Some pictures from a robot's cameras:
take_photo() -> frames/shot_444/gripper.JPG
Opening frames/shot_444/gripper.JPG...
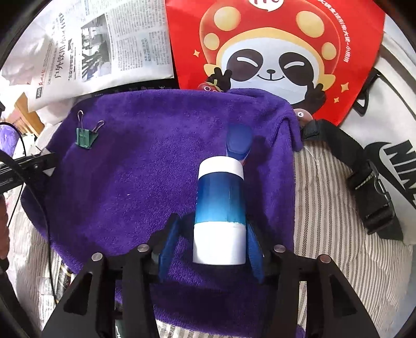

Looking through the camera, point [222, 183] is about 10.6 cm away.
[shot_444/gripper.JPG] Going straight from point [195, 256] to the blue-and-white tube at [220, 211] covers 3.4 cm.
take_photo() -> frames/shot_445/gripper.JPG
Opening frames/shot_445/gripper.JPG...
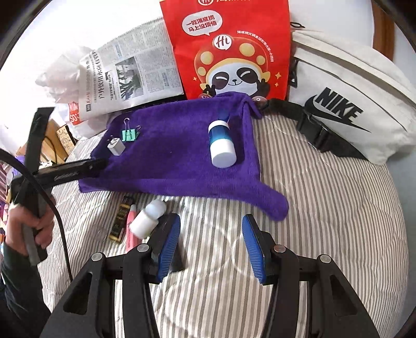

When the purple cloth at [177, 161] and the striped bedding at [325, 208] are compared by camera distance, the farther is the purple cloth.
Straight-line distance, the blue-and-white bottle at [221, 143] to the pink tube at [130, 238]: 18.8 cm.
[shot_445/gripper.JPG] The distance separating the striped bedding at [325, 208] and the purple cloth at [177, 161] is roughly 24.4 cm.
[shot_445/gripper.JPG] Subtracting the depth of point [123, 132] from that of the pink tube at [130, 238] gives -13.2 cm.
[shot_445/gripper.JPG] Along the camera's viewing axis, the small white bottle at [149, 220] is 18.8 cm out.
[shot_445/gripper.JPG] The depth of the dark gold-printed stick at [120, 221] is 21.2 cm.
